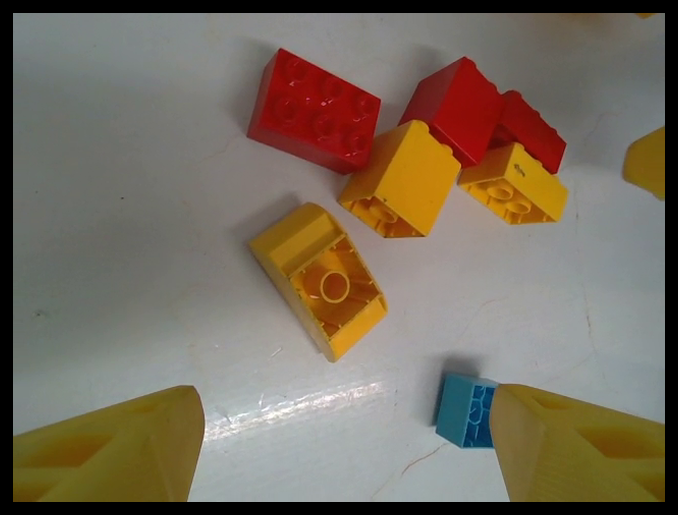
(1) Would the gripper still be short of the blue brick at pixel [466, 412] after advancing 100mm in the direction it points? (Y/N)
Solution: N
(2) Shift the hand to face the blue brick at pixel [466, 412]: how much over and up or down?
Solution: 60mm right, 81mm down
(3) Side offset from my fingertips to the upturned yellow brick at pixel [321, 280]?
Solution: 9mm left
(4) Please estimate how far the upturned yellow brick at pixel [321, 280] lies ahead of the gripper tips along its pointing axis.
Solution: 69mm
